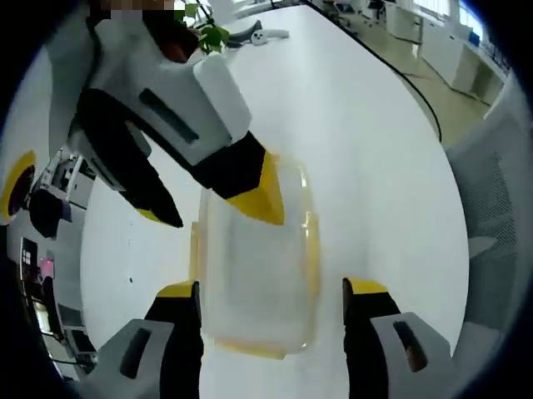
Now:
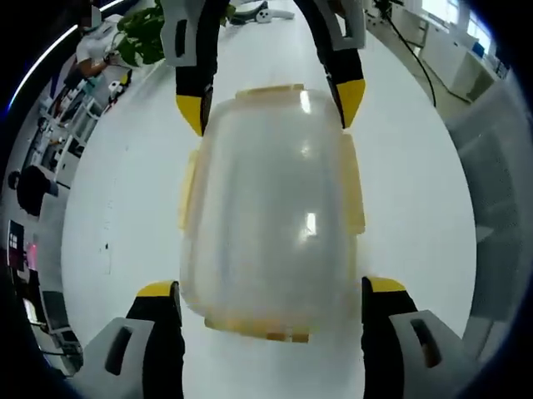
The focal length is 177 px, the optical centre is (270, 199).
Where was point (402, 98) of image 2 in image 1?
[400, 128]
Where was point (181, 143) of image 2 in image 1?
[191, 190]
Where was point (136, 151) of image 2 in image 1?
hidden
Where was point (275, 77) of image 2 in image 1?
[273, 118]
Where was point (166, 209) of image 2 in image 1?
[185, 253]
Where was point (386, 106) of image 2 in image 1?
[382, 142]
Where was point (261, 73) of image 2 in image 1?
[260, 112]
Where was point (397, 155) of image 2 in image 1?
[390, 198]
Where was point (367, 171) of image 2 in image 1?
[360, 219]
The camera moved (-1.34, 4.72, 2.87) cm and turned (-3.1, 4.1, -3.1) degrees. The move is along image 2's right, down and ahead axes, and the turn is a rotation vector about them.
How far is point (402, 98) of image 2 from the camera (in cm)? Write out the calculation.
Match in image 1: (400, 128)
Lens distortion: too large to triangulate
Estimated depth ≈ 18.6 cm
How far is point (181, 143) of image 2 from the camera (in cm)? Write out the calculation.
Match in image 1: (191, 190)
Lens distortion: too large to triangulate
Estimated depth ≈ 23.4 cm
